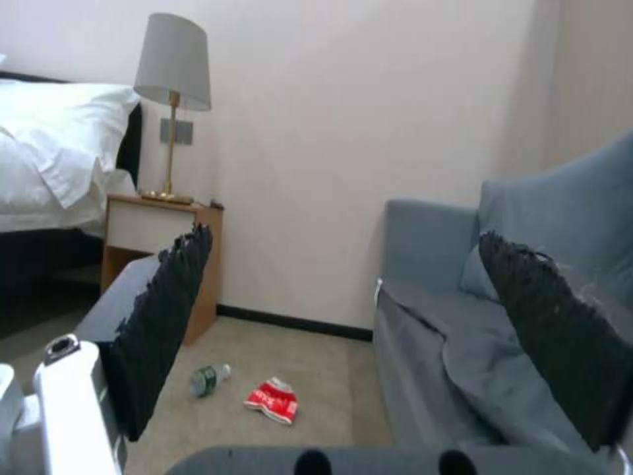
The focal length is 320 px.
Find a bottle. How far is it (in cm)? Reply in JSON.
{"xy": [205, 380], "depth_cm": 103.4}
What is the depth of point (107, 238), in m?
1.342
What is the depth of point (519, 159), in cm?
162.3
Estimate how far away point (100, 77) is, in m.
1.717
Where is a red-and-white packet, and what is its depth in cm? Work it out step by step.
Position in the image: (273, 398)
Edge pixels: (255, 389), (297, 409)
Size in the image = sqrt((297 - 255)**2 + (409 - 389)**2) = 47 px
Actual size ~ 15.0 cm
Depth = focal length * actual size / size in the image = 320 * 15.0 / 47 = 102.1 cm
